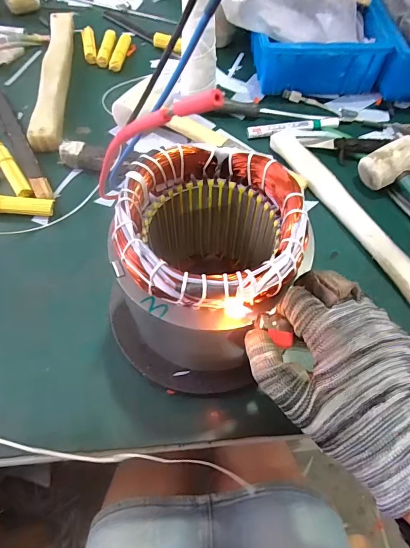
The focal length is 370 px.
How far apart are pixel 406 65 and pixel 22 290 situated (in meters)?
0.605

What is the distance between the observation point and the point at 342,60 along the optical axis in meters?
0.554

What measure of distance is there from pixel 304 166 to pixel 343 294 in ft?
1.043

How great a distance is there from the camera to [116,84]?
2.024 ft

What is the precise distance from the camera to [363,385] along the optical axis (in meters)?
0.217

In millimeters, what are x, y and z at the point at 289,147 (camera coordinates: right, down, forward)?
(118, -177, 521)

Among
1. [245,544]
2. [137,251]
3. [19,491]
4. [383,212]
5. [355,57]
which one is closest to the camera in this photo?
[137,251]

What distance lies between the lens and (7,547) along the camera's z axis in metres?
0.853

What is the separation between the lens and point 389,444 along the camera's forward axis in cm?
21.4

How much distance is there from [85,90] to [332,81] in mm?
401

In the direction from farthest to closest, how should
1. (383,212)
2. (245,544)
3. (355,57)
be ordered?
(355,57) → (383,212) → (245,544)

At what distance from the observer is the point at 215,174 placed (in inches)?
12.45

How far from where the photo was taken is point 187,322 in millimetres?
259

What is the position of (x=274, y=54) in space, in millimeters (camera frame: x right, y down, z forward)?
(104, -325, 552)

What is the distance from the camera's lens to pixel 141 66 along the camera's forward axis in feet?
2.125

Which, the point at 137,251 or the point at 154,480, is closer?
the point at 137,251

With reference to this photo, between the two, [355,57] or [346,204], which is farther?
[355,57]

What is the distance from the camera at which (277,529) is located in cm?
43.0

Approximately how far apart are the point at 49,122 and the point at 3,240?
0.189 meters

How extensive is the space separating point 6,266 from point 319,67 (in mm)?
528

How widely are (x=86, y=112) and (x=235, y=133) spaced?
0.243 m

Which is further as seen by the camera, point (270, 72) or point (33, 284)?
point (270, 72)

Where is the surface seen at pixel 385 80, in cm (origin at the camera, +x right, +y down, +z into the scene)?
(28.1, -30.0, 57.8)
